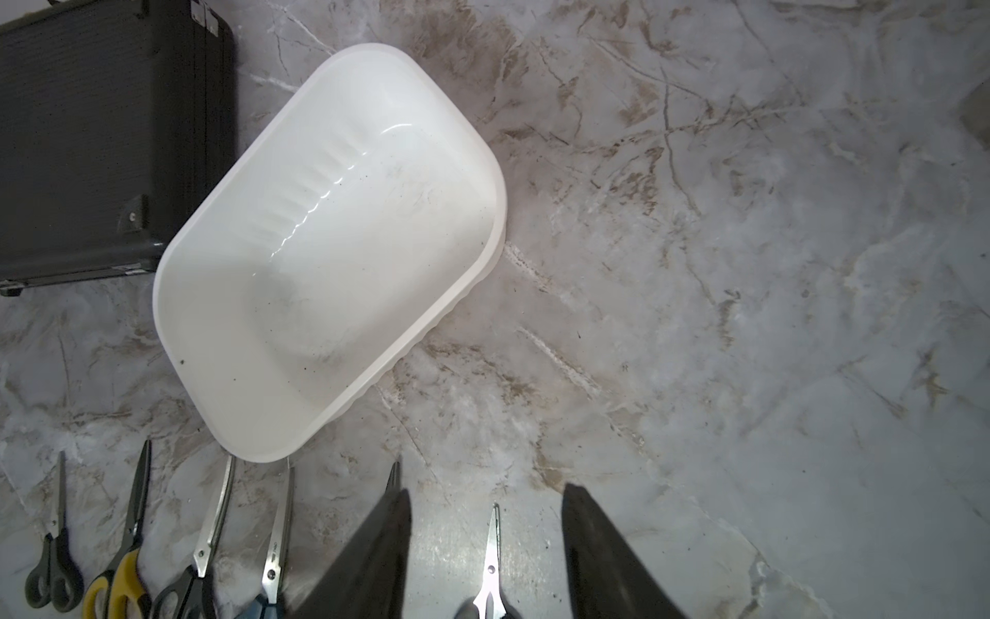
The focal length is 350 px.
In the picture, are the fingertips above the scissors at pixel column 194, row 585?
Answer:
Yes.
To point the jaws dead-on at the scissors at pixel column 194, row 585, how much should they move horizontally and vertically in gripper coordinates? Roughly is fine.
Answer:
To center the scissors at pixel column 194, row 585 on the tool axis, the gripper moves 25 centimetres left and 24 centimetres down.
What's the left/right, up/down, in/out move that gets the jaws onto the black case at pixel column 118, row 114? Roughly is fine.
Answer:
28 centimetres left, 9 centimetres up and 23 centimetres forward, relative to the hand.
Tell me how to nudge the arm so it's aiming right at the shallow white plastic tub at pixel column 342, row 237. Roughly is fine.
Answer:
12 centimetres left and 1 centimetre up.
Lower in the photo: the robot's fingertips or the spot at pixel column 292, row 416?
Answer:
The robot's fingertips are lower in the photo.
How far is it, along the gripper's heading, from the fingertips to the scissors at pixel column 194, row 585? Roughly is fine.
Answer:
10 centimetres more.
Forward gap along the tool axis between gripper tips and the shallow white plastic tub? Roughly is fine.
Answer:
The shallow white plastic tub: 22 centimetres.
